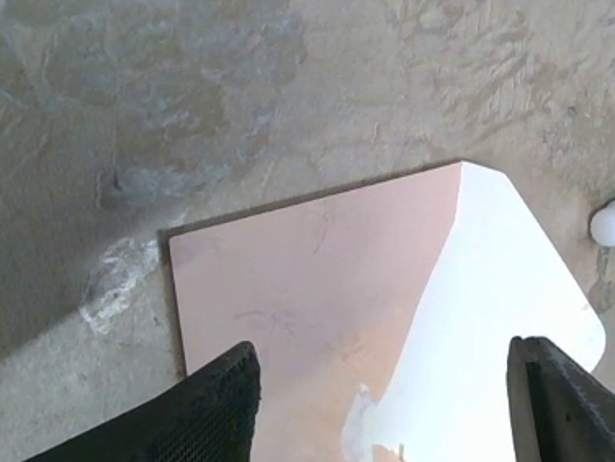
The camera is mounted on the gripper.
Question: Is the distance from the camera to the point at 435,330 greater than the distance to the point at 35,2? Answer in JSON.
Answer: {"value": true}

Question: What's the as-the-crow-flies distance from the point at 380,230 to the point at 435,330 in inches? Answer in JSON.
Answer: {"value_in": 2.0}

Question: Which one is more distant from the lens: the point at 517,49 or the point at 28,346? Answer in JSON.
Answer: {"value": "point at 517,49"}

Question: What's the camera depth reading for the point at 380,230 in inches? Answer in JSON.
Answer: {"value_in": 8.8}

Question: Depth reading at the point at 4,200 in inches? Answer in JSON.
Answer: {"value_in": 6.0}

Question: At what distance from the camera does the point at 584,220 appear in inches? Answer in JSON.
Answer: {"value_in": 12.2}

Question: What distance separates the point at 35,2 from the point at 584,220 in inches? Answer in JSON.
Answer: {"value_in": 9.6}

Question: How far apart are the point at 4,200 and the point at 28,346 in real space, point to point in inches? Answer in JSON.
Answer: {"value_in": 1.3}

